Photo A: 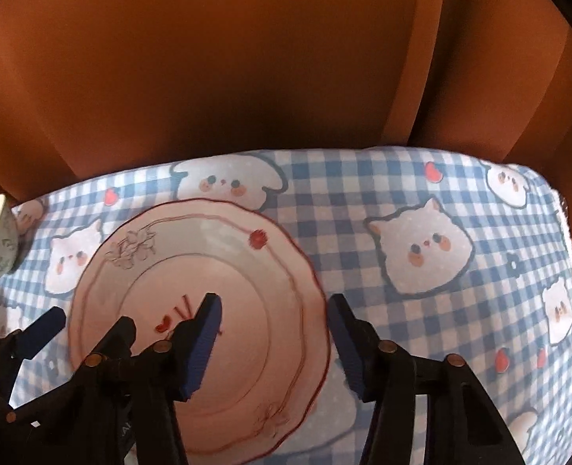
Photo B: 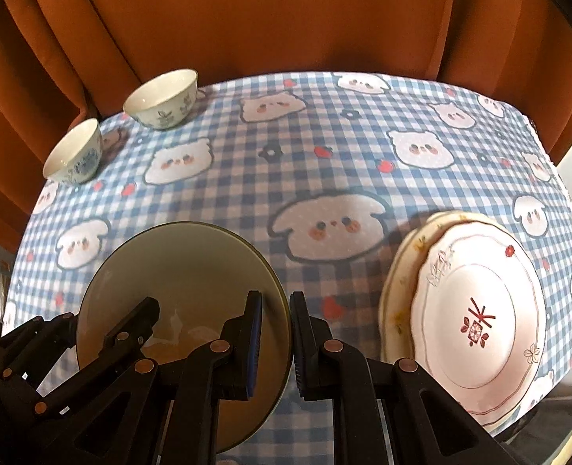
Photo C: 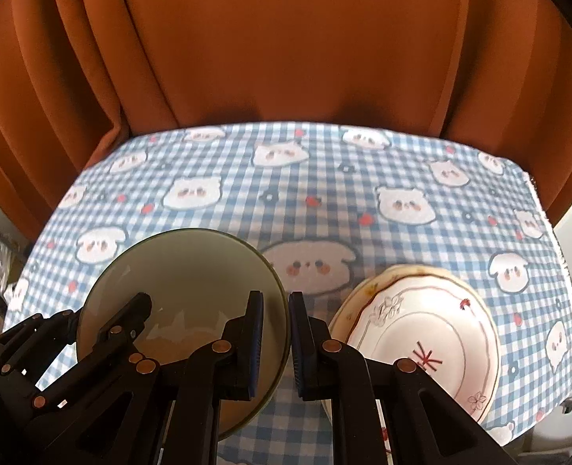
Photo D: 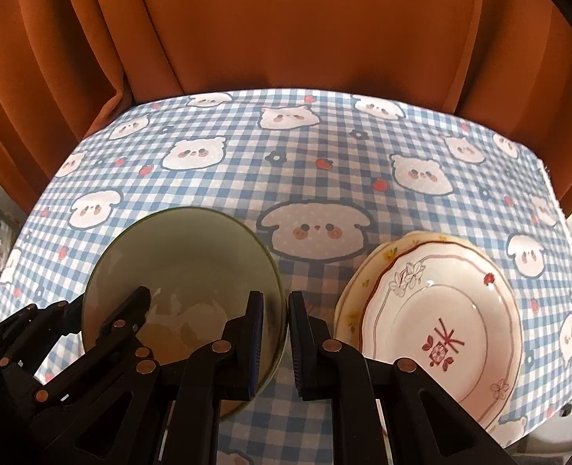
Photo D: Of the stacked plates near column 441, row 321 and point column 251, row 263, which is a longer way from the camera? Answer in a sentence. From the camera's viewpoint, the farther of the stacked plates near column 441, row 321 and point column 251, row 263 is the stacked plates near column 441, row 321.
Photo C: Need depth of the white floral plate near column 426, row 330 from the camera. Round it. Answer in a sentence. By my estimate, the white floral plate near column 426, row 330 is 21 centimetres from the camera.
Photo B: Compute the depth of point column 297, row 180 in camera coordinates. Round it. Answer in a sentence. The distance between the lens and point column 297, row 180 is 27 centimetres.
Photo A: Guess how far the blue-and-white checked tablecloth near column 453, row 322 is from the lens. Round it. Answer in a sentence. From where the picture was taken, the blue-and-white checked tablecloth near column 453, row 322 is about 15 centimetres away.
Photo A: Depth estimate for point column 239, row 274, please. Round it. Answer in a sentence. The depth of point column 239, row 274 is 16 centimetres.
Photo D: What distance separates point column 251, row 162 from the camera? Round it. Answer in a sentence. Point column 251, row 162 is at a depth of 32 centimetres.
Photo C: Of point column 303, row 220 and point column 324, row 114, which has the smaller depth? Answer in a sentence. Between point column 303, row 220 and point column 324, row 114, the one closer to the camera is point column 303, row 220.
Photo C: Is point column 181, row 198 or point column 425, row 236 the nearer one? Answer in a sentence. Between point column 181, row 198 and point column 425, row 236, the one more in the foreground is point column 425, row 236.
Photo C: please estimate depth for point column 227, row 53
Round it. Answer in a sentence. Measured from the camera, point column 227, row 53 is 35 centimetres away.
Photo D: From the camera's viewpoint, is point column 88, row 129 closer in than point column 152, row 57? No.
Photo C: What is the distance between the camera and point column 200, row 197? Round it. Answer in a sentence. Point column 200, row 197 has a depth from the camera of 36 centimetres.
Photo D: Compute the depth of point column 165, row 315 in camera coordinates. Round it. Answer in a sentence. From where the picture was taken, point column 165, row 315 is about 14 centimetres away.
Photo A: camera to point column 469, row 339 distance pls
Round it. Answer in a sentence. From where the picture was taken, point column 469, row 339 is about 14 centimetres away.
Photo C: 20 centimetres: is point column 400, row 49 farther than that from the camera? Yes.
